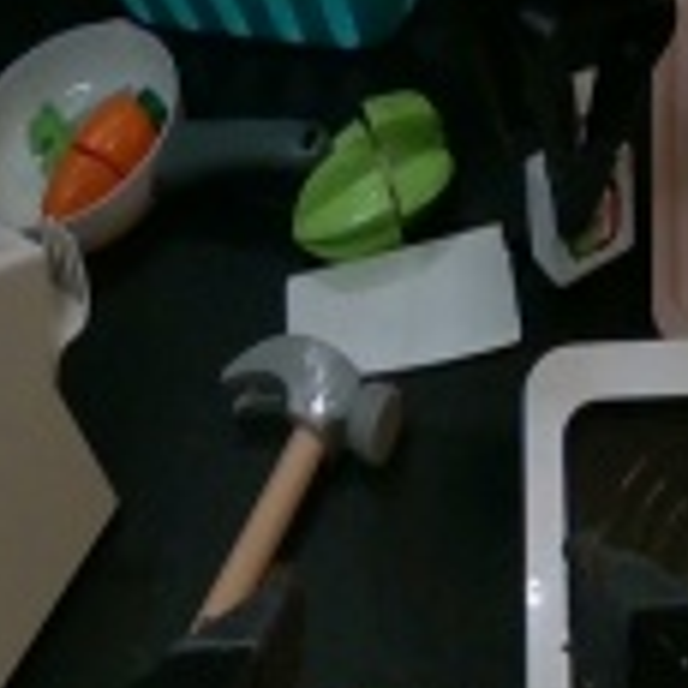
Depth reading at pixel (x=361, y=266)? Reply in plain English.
The distance from the camera to pixel (x=361, y=266) is 16.3 in.

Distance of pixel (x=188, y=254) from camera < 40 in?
yes

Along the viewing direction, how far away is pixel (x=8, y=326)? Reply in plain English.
From the lens, pixel (x=8, y=326) is about 12.6 in away.

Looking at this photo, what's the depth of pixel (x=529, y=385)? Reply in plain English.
Pixel (x=529, y=385) sits 13.1 in from the camera.

